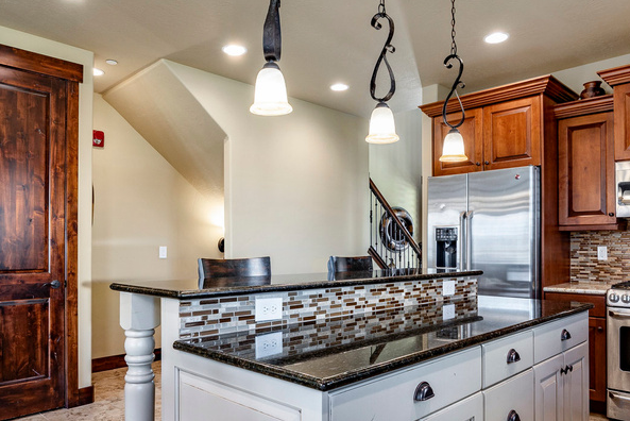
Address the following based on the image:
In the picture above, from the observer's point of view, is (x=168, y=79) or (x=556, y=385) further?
(x=168, y=79)

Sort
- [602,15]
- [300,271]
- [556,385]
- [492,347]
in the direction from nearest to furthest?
1. [492,347]
2. [556,385]
3. [602,15]
4. [300,271]

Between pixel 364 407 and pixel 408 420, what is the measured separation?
0.67ft

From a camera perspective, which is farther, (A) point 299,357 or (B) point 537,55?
(B) point 537,55

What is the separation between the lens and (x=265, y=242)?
4.64m

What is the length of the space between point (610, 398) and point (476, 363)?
2308 mm

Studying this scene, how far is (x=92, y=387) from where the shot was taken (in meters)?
3.76

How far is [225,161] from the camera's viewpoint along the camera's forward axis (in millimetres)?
4438

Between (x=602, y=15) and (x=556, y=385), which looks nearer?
(x=556, y=385)

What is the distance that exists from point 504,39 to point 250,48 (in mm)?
1875

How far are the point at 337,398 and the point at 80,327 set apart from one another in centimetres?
313

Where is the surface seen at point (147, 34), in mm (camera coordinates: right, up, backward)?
(-1184, 1228, -3553)

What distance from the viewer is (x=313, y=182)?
16.9 feet

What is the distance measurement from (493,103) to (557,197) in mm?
903

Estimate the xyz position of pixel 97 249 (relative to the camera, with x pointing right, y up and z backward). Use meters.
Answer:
(-2.04, -0.37, -4.58)

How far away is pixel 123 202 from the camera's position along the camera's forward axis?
4.79m

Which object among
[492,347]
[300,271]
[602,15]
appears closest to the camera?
[492,347]

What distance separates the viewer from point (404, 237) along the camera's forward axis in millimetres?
5928

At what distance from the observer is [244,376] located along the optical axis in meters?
1.29

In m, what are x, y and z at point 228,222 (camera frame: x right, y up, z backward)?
(-0.77, -0.12, -4.37)

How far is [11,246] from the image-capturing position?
11.0ft

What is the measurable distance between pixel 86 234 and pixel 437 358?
10.2 feet

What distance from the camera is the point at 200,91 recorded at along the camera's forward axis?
4.26 meters
